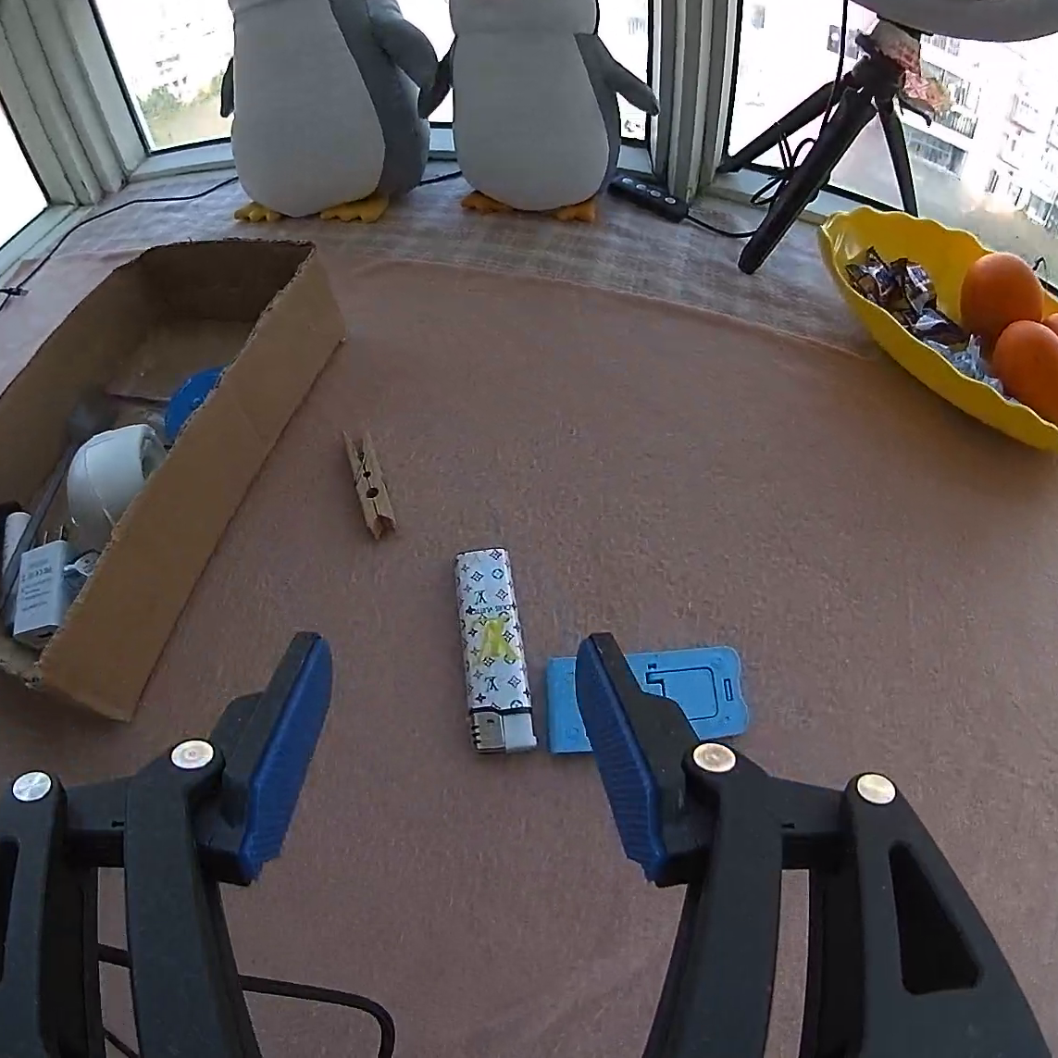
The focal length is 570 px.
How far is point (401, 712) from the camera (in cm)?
20.7
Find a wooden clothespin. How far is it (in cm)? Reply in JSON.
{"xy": [364, 462], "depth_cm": 26.2}
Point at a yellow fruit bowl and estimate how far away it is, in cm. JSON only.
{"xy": [903, 345], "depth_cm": 23.2}
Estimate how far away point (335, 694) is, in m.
0.214
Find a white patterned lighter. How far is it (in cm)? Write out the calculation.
Position in the image: (497, 688)
Edges: (465, 654), (523, 647)
Size in the image = √((523 - 465)² + (654 - 647)²) = 58 px
Physical size ≈ 2.2 cm
Depth = focal length × physical size / size in the image = 570 × 2.2 / 58 = 21.6 cm
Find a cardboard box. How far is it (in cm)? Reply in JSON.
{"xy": [148, 299], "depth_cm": 35.0}
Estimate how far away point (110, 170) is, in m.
0.570
